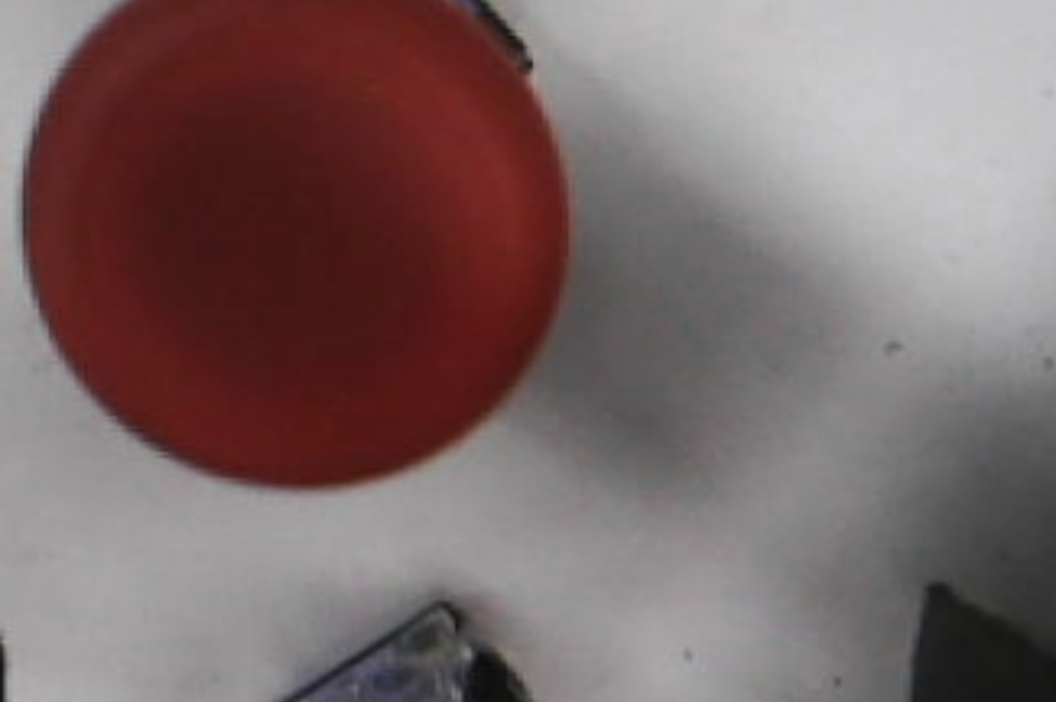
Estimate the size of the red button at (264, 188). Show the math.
True size ≈ 3.8 cm
Edges: (101, 25), (487, 411)
Size in the image = √((487 − 101)² + (411 − 25)²) = 546 px
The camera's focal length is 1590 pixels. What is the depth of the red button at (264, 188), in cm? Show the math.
Depth = focal length × true size ÷ size in the image = 1590 × 3.8 ÷ 546 = 11.1 cm
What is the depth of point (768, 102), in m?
0.186
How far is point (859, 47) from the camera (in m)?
0.185
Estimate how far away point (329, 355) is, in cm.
11.4
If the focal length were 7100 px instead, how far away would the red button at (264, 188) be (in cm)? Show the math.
Depth = focal length × true size ÷ size in the image = 7100 × 3.8 ÷ 546 = 49.4 cm
